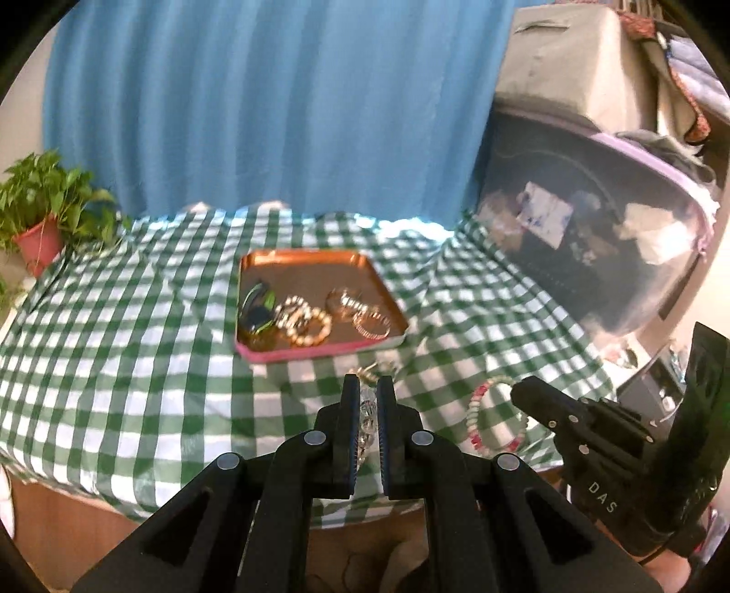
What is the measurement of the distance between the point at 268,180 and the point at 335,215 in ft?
0.659

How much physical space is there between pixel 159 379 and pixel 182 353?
0.163 ft

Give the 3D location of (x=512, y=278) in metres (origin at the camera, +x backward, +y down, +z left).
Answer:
(-0.632, -0.075, -0.366)

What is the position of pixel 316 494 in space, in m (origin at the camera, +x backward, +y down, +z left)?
(-0.066, 0.053, 0.014)

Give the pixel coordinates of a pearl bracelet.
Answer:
(308, 326)

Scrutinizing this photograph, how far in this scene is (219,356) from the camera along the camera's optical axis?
32.6 cm

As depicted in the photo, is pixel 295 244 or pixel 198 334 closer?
pixel 198 334

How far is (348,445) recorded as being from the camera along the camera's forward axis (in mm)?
77

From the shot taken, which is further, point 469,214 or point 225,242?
point 469,214

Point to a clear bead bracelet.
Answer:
(367, 410)

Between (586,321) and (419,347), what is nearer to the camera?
(419,347)

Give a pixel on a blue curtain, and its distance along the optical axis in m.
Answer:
(273, 105), 0.501 m

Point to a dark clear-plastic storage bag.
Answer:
[593,237]

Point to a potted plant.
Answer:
(41,219)

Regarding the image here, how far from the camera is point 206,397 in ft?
0.914

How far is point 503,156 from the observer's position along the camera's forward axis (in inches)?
24.42

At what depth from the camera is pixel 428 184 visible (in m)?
0.684

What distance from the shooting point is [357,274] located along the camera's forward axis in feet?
1.769

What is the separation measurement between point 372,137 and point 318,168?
5.69 inches

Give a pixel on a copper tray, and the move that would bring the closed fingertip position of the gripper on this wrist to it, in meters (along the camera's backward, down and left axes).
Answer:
(256, 267), offset (-0.367, -0.112, 0.207)

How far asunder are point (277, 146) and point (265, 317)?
1.510 ft

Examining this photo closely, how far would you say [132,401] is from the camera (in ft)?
0.787

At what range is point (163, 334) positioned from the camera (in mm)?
328
